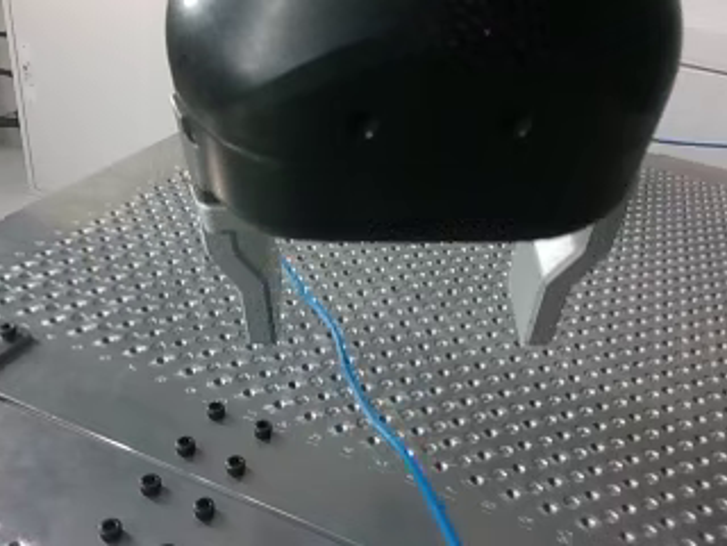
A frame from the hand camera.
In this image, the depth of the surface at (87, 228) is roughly 540 millimetres.
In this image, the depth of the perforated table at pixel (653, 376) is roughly 479 millimetres.
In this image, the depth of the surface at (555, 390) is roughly 450 millimetres.
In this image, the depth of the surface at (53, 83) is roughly 1760 millimetres.
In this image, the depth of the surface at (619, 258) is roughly 624 millimetres.
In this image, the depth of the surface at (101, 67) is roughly 1682 millimetres.
